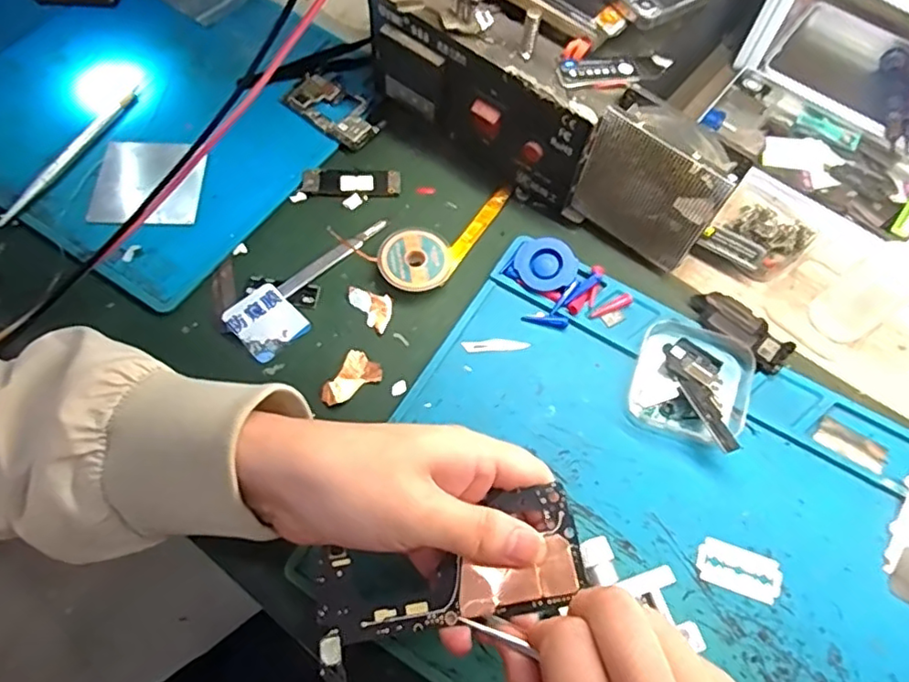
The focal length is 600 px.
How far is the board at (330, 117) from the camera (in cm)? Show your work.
Endpoints: (298, 81), (374, 137)
True size ≈ 6.7 cm
Size in pixels = √((374 − 298)² + (137 − 81)²) = 94 px
Distance from the camera = focal length × true size ÷ size in pixels = 600 × 6.7 ÷ 94 = 42.8 cm
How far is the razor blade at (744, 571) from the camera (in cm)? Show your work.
Endpoints: (696, 555), (782, 586)
True size ≈ 4.7 cm
Size in pixels = √((782 − 696)² + (586 − 555)²) = 91 px
Distance from the camera = focal length × true size ÷ size in pixels = 600 × 4.7 ÷ 91 = 31.0 cm
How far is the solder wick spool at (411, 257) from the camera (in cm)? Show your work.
Endpoints: (376, 262), (454, 262)
True size ≈ 4.9 cm
Size in pixels = 454 − 376 = 78 px
Distance from the camera = focal length × true size ÷ size in pixels = 600 × 4.9 ÷ 78 = 37.7 cm
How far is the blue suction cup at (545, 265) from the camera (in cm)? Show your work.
Endpoints: (511, 264), (579, 264)
True size ≈ 4.2 cm
Size in pixels = 579 − 511 = 68 px
Distance from the camera = focal length × true size ÷ size in pixels = 600 × 4.2 ÷ 68 = 37.1 cm
